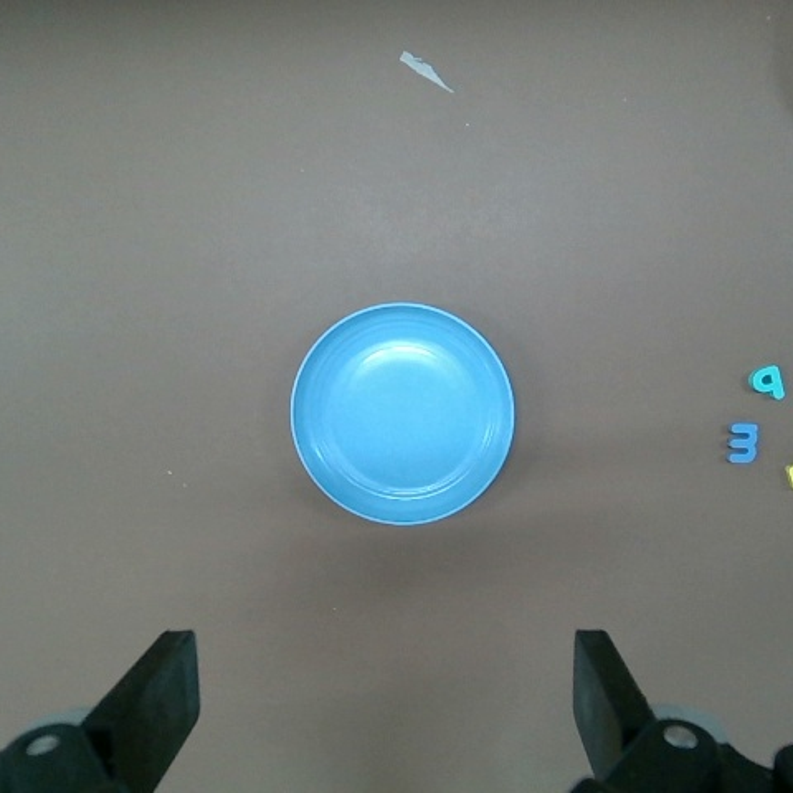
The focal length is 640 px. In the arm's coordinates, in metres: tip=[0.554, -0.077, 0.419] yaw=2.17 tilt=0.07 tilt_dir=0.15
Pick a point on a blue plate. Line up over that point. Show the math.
Blue plate: pixel (402, 403)
Going straight down, the gripper lands at: (431, 402)
Error right in the picture: about -0.026 m
Error up in the picture: about -0.001 m
Picture right, in the arm's axes = (cos(yaw), sin(yaw)) = (cos(2.17), sin(2.17)) = (-0.564, 0.826)
Picture up, in the arm's axes = (-sin(yaw), cos(yaw)) = (-0.826, -0.564)
Move = error right * picture right + error up * picture up = -0.026 * (-0.564, 0.826) + (-0.001) * (-0.826, -0.564) = (0.015, -0.021) m
New position = tip + move = (0.554, -0.077) + (0.015, -0.021) = (0.569, -0.098) m
Distance to move = sqrt(0.015^2 + (-0.021)^2) = 0.026 m
Already lined up (within 0.02 m)? 0.026 >= 0.02, so no
